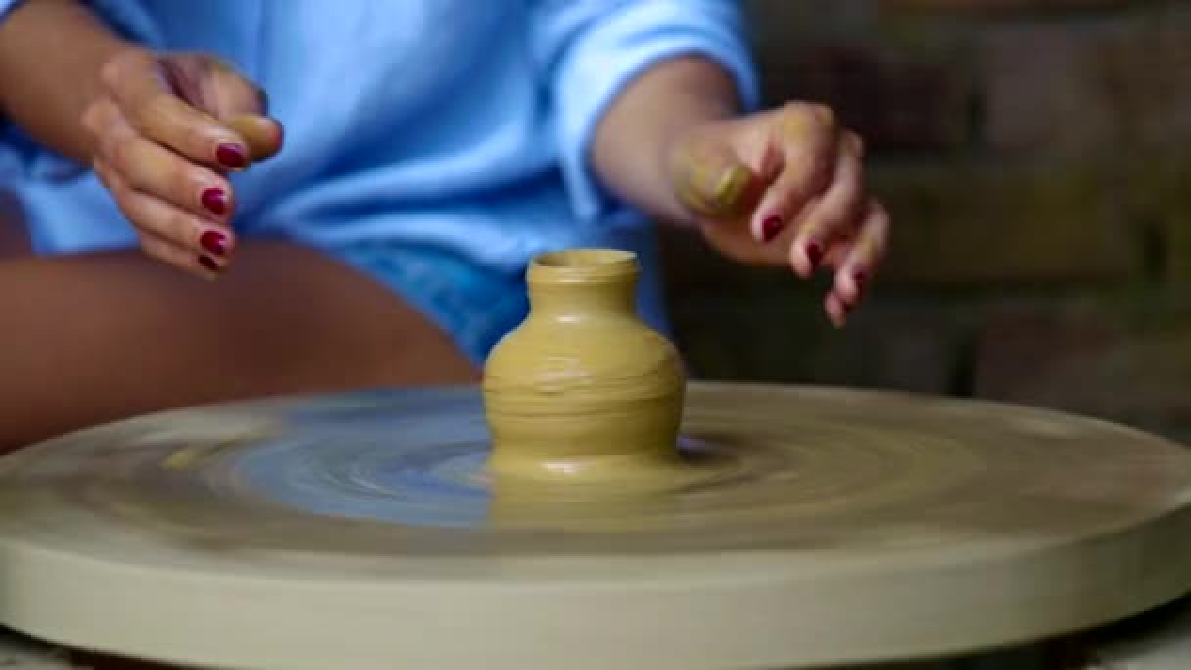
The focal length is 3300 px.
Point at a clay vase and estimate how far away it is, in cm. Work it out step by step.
Pixel: (582, 377)
Endpoints: (578, 478), (588, 249)
Apparent span = sqrt((588 - 578)**2 + (478 - 249)**2) = 229 px
True span ~ 11.5 cm
Depth = focal length * true span / apparent span = 3300 * 11.5 / 229 = 165.7 cm
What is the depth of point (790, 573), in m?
1.43
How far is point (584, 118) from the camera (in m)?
2.23
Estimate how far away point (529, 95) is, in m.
2.30
